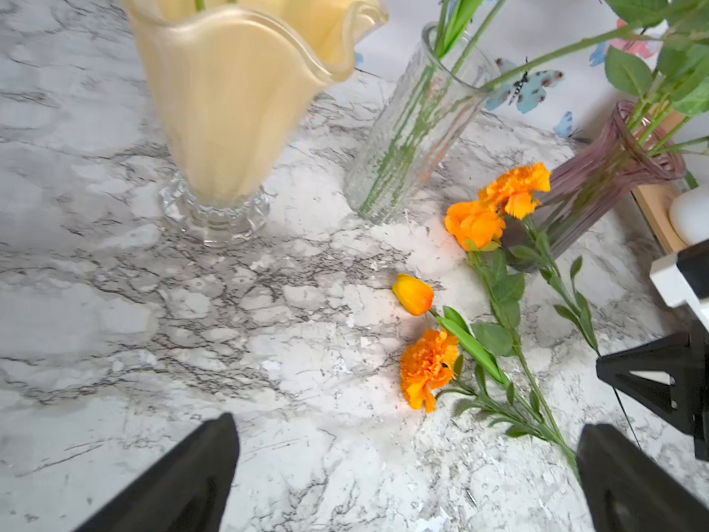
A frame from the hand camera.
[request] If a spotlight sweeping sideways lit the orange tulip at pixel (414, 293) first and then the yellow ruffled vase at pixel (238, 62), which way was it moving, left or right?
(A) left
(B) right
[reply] A
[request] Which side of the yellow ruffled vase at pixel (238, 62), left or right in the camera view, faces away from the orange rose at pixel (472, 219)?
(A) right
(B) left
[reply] B
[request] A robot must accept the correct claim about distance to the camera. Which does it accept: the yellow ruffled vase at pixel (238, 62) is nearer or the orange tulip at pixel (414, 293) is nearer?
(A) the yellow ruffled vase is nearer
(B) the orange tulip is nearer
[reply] A
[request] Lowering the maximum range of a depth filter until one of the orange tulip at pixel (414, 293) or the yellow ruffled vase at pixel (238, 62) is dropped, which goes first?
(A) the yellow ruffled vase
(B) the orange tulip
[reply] B
